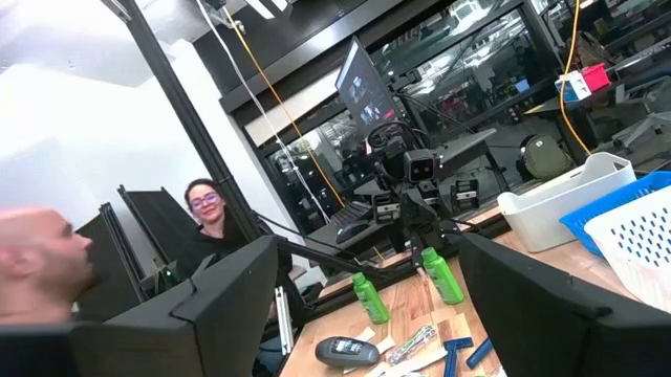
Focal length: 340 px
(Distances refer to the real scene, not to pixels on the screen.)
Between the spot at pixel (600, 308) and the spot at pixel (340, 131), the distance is 3.62 m.
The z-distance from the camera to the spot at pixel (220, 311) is 0.07 m.
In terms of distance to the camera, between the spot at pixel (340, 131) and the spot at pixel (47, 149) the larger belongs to the spot at pixel (340, 131).
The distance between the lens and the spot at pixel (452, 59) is 3.55 m.
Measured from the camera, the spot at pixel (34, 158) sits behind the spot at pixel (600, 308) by 2.58 m.
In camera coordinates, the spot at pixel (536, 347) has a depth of 0.07 m.
